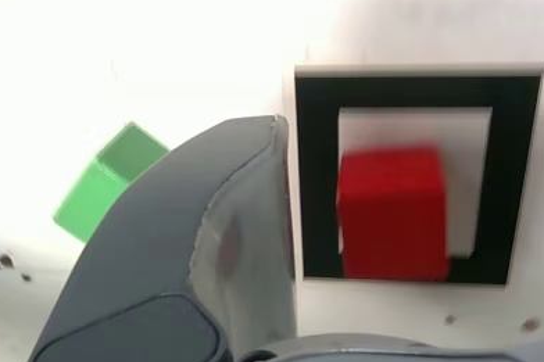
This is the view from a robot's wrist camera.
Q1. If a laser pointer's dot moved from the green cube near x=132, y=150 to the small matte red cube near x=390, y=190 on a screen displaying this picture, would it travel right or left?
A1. right

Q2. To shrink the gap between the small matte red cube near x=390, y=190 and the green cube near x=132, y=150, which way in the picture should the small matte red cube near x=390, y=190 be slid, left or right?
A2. left

